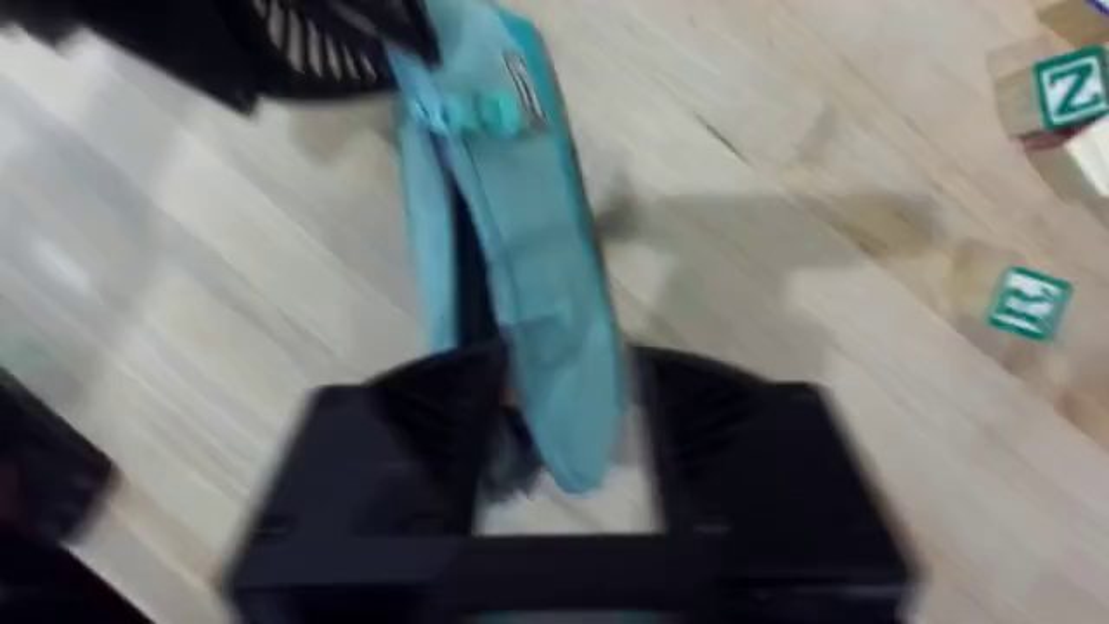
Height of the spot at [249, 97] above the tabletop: 13 cm
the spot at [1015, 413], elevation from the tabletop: 0 cm
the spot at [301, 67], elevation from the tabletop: 12 cm
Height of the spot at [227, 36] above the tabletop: 15 cm
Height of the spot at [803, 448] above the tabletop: 24 cm
